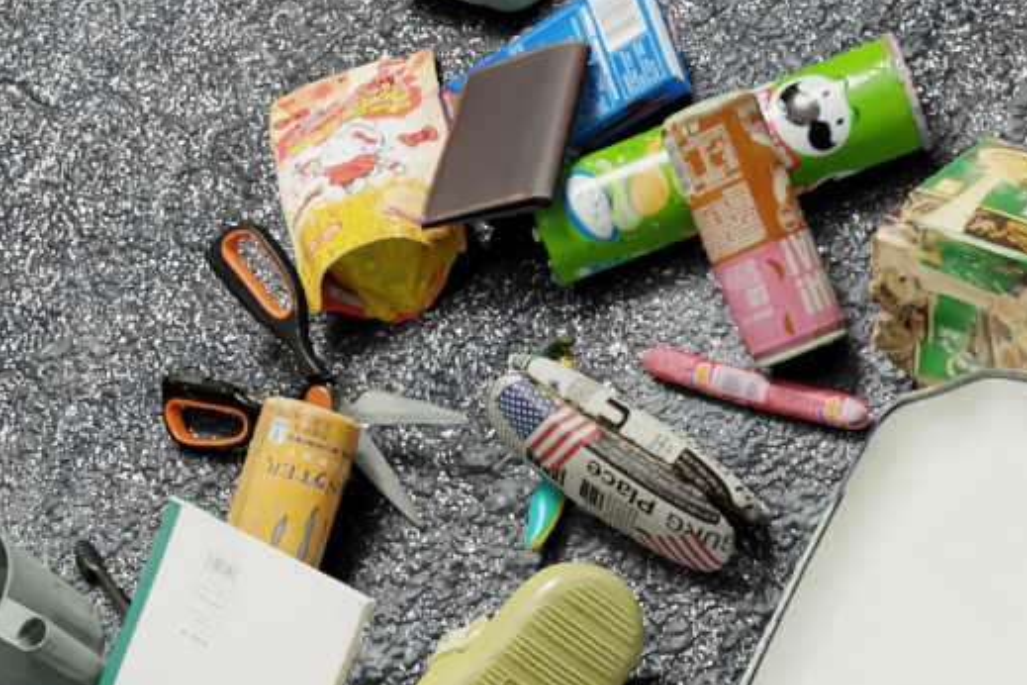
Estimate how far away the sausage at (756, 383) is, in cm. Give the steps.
Edge pixels: (640, 360), (873, 420)
Real size across the line of sight: about 13.5 cm
Size in the image = sqrt((873 - 640)^2 + (420 - 360)^2) = 241 px
Focal length: about 1820 px
Distance from the camera = focal length * real size / size in the image = 1820 * 13.5 / 241 = 102.0 cm
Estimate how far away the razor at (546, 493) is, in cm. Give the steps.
Edge pixels: (564, 334), (538, 551)
Real size across the line of sight: about 12.5 cm
Size in the image = sqrt((564 - 538)^2 + (551 - 334)^2) = 219 px
Distance from the camera = focal length * real size / size in the image = 1820 * 12.5 / 219 = 103.9 cm
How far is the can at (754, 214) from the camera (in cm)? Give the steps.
Edge pixels: (706, 100), (802, 357)
Real size across the line of sight: about 15.1 cm
Size in the image = sqrt((802 - 706)^2 + (357 - 100)^2) = 274 px
Distance from the camera = focal length * real size / size in the image = 1820 * 15.1 / 274 = 100.3 cm
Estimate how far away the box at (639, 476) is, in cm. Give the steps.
Edge pixels: (491, 381), (737, 551)
Real size across the line of sight: about 16.1 cm
Size in the image = sqrt((737 - 491)^2 + (551 - 381)^2) = 299 px
Distance from the camera = focal length * real size / size in the image = 1820 * 16.1 / 299 = 98.0 cm
